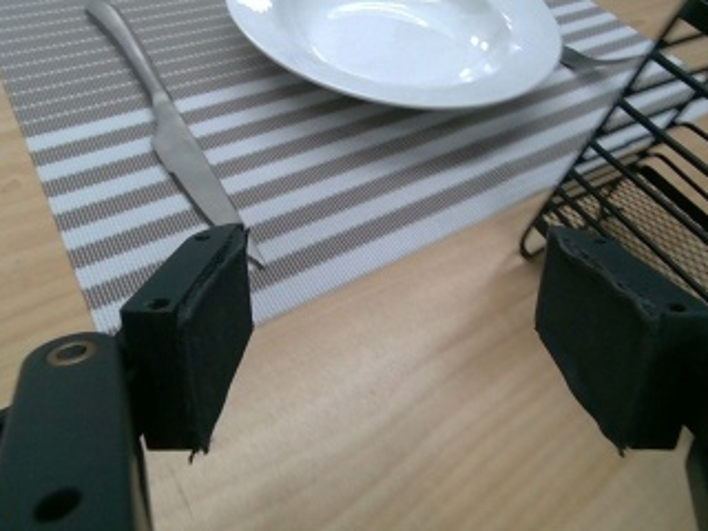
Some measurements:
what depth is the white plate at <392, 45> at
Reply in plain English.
The camera is 31.9 cm from the white plate at <392, 45>.
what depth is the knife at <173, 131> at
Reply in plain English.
The camera is 25.4 cm from the knife at <173, 131>.
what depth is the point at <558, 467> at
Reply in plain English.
The camera is 18.1 cm from the point at <558, 467>.
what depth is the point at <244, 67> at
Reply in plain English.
The camera is 29.7 cm from the point at <244, 67>.
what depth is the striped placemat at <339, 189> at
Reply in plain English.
The camera is 24.8 cm from the striped placemat at <339, 189>.
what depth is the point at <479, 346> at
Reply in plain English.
The camera is 20.6 cm from the point at <479, 346>.
